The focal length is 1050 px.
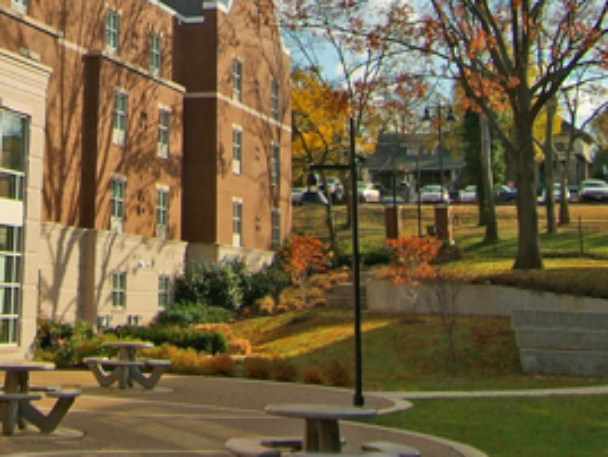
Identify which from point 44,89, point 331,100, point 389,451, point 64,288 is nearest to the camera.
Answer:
point 389,451

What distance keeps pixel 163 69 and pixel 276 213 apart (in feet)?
29.1

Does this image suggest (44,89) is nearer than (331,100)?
Yes

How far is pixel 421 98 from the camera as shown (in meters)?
36.0

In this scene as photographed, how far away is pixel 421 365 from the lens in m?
24.6

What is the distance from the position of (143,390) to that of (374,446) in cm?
838

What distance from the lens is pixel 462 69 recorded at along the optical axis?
34.7 meters

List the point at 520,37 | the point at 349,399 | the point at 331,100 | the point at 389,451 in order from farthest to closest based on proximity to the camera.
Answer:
1. the point at 331,100
2. the point at 520,37
3. the point at 349,399
4. the point at 389,451

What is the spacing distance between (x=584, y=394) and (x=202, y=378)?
22.1 feet

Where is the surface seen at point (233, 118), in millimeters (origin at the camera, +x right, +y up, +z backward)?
(-2789, 4053, -39077)

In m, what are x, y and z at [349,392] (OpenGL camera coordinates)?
(0.66, -2.89, -19.06)

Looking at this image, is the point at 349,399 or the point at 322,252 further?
the point at 322,252

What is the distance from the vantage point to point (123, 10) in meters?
33.9

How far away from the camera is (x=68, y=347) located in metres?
22.3

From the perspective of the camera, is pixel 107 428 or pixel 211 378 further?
pixel 211 378

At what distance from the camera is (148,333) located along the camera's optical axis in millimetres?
26025

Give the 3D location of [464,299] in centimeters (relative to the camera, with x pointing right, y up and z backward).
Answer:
(449, -213, -3300)

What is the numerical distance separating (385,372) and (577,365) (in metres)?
4.02

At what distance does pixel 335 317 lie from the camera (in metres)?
32.5

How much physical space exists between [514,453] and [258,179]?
97.0 ft

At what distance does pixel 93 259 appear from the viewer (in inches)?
1185

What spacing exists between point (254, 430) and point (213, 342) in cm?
1175

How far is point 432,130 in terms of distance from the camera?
67.5 meters
